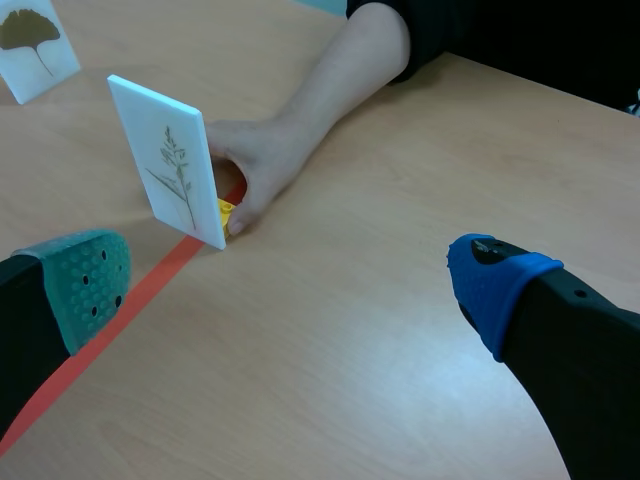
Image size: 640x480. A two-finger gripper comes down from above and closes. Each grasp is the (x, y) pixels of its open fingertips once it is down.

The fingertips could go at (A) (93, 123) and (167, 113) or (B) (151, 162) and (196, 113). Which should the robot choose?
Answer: B

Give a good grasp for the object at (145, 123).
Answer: [[112, 115], [214, 154]]

